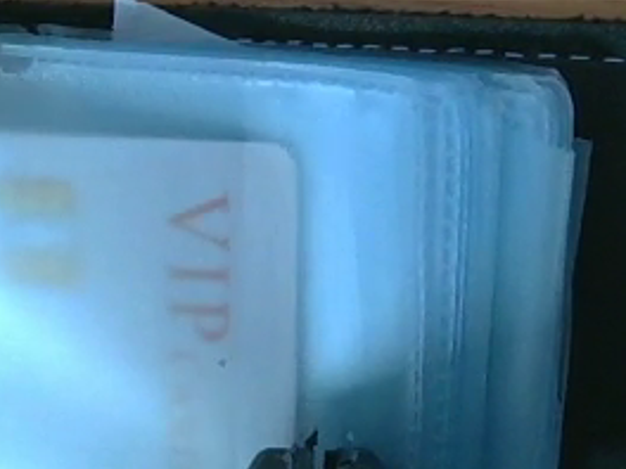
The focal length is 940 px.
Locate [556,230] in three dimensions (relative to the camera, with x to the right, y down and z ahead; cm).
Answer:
(2.1, 0.0, 8.1)

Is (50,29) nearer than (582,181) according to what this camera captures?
No

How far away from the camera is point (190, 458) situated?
0.10 meters

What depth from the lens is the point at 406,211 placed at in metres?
0.09

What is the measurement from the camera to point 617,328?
0.09 meters

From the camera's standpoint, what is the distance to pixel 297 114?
8.8cm

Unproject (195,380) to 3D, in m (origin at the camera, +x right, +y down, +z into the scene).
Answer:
(-0.012, 0.015, 0.097)

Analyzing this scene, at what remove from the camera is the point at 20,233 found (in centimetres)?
9.5

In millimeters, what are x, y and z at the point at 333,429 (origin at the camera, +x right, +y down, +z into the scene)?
(2, 19, 94)

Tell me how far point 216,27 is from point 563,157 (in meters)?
0.04

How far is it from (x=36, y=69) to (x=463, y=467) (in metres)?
0.06

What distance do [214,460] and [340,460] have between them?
0.049 feet

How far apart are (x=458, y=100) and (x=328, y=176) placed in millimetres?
15

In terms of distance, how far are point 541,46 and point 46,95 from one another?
5.3cm

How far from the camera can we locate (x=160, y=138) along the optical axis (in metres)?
0.09

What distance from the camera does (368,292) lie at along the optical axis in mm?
89

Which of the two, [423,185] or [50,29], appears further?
[50,29]

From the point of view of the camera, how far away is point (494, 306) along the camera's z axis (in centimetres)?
8.5

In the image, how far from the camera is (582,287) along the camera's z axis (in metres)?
0.09
